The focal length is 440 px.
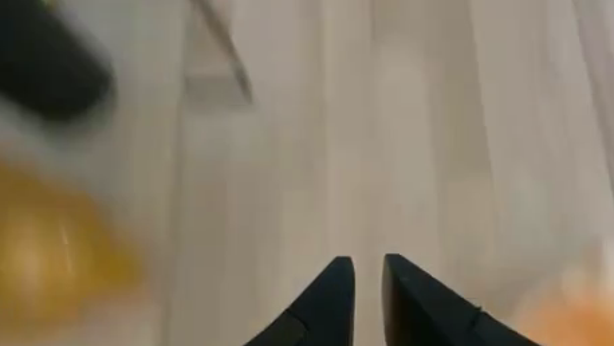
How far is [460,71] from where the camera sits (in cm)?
42.4

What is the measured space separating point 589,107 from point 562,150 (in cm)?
5.2

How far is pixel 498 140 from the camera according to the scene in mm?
394

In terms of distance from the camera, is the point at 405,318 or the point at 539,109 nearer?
the point at 405,318

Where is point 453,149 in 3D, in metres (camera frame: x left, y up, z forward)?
(-0.134, 0.021, 0.395)

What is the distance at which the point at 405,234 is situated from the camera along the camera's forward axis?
14.64 inches

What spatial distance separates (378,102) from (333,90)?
0.05 m

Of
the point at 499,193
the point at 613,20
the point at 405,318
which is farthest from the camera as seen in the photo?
the point at 613,20

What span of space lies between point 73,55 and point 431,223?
291 mm

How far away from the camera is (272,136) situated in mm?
421

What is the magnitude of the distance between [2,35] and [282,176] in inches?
9.42

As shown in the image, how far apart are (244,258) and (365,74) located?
213 millimetres

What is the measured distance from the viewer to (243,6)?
48.3 centimetres

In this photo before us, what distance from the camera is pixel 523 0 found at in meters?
0.45

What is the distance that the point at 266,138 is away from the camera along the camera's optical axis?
1.382ft

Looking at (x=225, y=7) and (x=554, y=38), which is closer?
(x=554, y=38)

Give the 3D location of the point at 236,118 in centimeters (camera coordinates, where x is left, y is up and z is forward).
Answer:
(6.9, 5.3, 43.3)

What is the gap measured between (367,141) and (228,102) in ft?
0.47

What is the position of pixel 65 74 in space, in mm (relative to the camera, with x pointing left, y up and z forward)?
(138, 56, 253)

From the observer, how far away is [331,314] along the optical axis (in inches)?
2.86

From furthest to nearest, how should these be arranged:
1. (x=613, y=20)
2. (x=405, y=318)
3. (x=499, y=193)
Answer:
(x=613, y=20)
(x=499, y=193)
(x=405, y=318)

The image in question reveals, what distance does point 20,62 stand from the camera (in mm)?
225
